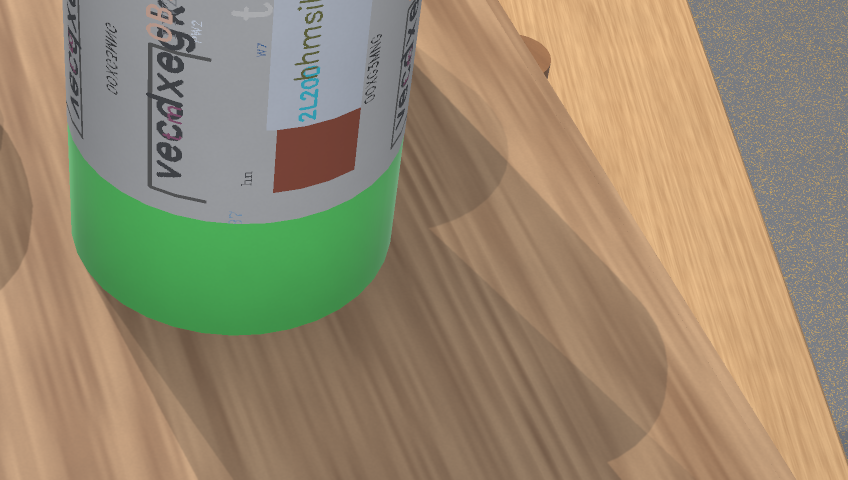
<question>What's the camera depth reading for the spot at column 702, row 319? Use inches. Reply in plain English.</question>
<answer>The distance between the lens and the spot at column 702, row 319 is 39.5 inches.</answer>
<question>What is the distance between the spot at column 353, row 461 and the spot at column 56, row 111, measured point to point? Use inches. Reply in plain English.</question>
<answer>The spot at column 56, row 111 lies at a distance from the spot at column 353, row 461 of about 6.0 inches.</answer>
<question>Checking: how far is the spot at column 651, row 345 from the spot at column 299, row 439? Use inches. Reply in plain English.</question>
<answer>The direct distance between the spot at column 651, row 345 and the spot at column 299, row 439 works out to 4.0 inches.</answer>
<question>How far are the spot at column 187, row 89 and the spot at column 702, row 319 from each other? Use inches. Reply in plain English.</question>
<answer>The spot at column 702, row 319 lies at a distance from the spot at column 187, row 89 of about 24.6 inches.</answer>
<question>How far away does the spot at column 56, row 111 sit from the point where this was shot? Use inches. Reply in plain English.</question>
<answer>The spot at column 56, row 111 has a depth from the camera of 20.9 inches.</answer>
